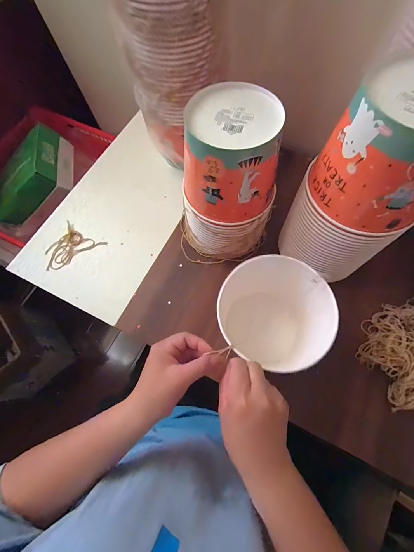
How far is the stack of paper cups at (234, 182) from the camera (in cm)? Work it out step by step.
Endpoints: (235, 82), (231, 260)
True size ≈ 31.0 cm
Apparent size = sqrt((235 - 231)^2 + (260 - 82)^2) = 178 px
Focal length ≈ 250 px
Depth = focal length * true size / apparent size = 250 * 31.0 / 178 = 43.5 cm
